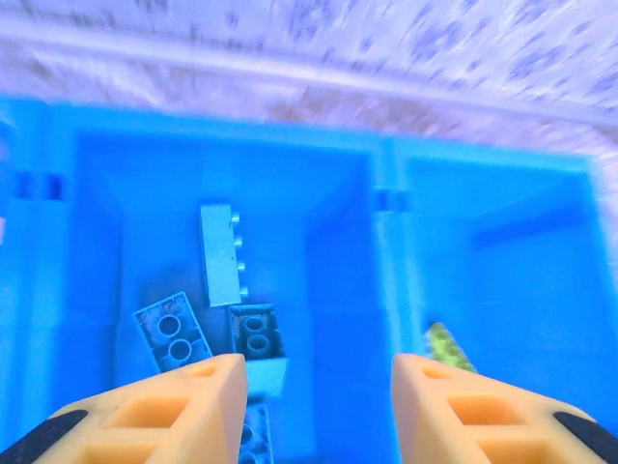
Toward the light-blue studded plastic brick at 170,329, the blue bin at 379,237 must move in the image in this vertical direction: down.
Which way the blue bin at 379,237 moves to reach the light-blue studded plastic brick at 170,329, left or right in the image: left.
